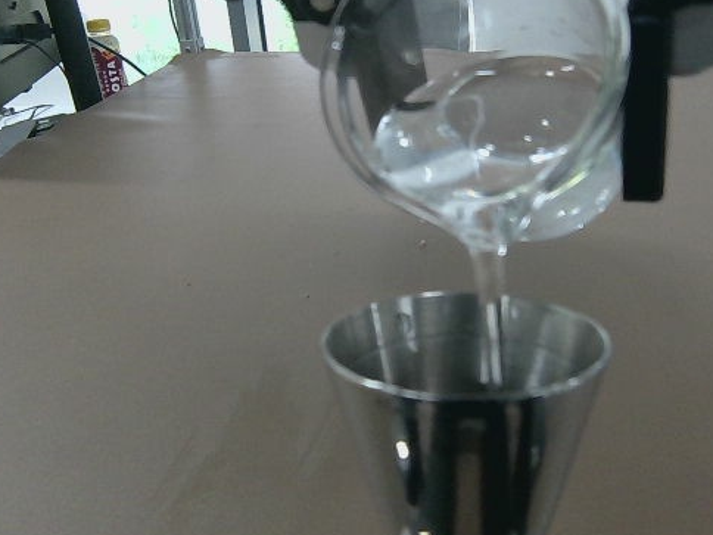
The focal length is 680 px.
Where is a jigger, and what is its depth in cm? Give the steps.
Pixel: (467, 457)
Endpoints: (351, 424), (584, 424)
Span in the image = 584 − 351 = 233 px
Real span ≈ 3.8 cm
Distance = focal length × real span ÷ span in the image = 680 × 3.8 ÷ 233 = 11.1 cm
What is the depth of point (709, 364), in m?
0.404
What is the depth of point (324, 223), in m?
0.599
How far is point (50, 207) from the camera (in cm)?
66.0
